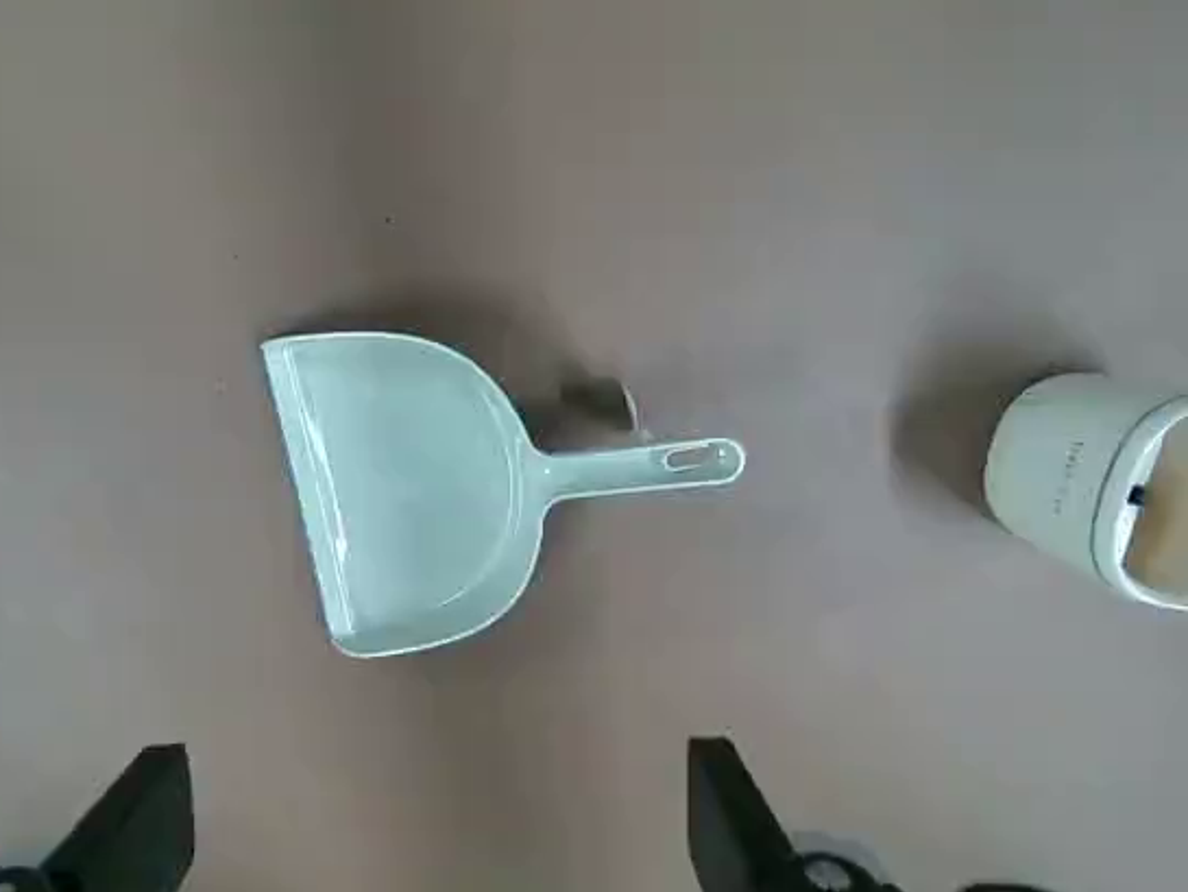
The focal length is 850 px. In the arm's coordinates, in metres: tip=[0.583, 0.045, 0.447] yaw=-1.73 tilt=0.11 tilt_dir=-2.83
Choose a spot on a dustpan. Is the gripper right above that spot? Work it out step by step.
Dustpan: pixel (426, 485)
Going straight down, the gripper lands at: (451, 396)
Error right in the image: about -0.019 m
Error up in the image: about -0.064 m
Image right, in the arm's axes = (cos(yaw), sin(yaw)) = (cos(-1.73), sin(-1.73)) = (-0.159, -0.987)
Image up, in the arm's axes = (-sin(yaw), cos(yaw)) = (0.987, -0.159)
Move = error right * image right + error up * image up = -0.019 * (-0.159, -0.987) + (-0.064) * (0.987, -0.159) = (-0.060, 0.029) m
Target = tip + move = (0.583, 0.045) + (-0.060, 0.029) = (0.523, 0.074) m
Length of the move = sqrt((-0.060)^2 + 0.029^2) = 0.067 m
Lined up (within 0.02 m)? 0.067 >= 0.02, so no
